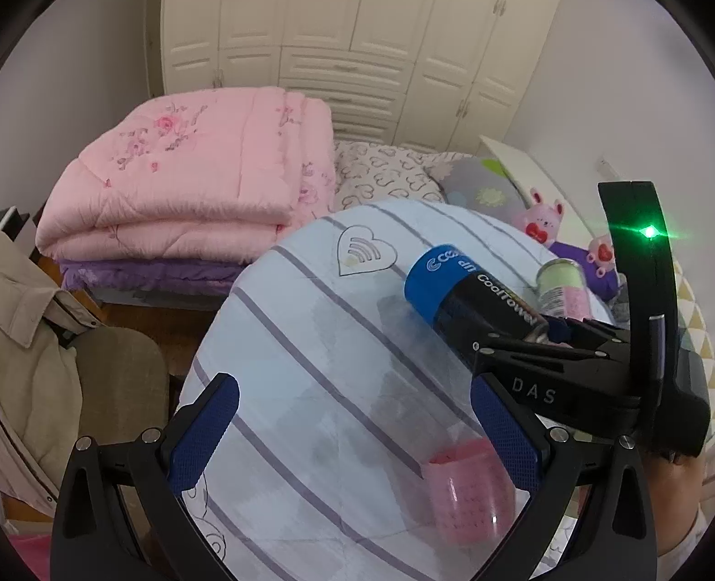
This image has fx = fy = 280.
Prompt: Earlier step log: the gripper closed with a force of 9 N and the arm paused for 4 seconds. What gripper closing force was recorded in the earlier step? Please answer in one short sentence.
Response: The recorded gripper closing force was 9 N.

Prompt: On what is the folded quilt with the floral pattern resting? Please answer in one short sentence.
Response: The folded quilt is resting on a bed.

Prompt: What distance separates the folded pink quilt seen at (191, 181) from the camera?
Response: 531 mm

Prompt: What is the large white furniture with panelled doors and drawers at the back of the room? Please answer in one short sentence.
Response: It is a wardrobe with built-in drawers.

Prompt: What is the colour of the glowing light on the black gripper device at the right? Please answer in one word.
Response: Green

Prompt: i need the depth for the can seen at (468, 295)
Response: 176 mm

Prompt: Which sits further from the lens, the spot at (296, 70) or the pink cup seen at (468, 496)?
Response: the spot at (296, 70)

